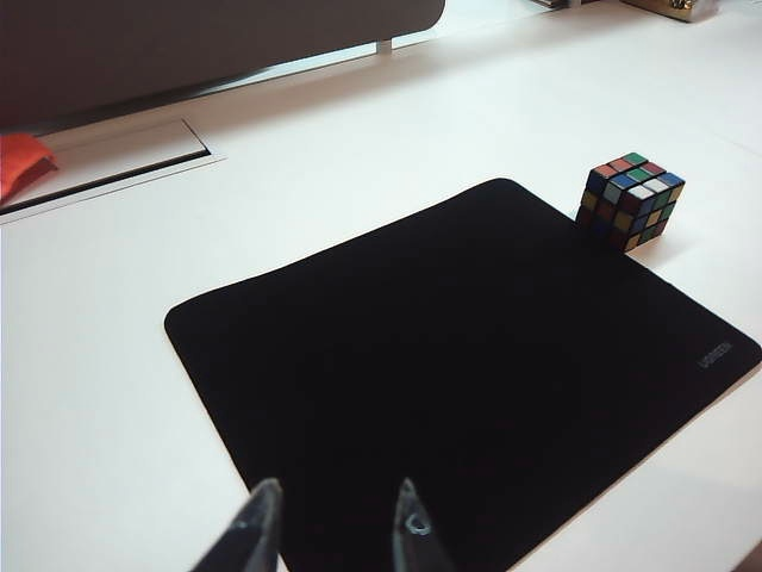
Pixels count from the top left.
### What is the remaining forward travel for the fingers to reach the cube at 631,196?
Looks like 36.8 centimeters.

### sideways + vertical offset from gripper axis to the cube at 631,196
Move 20.5 centimeters right and 7.3 centimeters down.

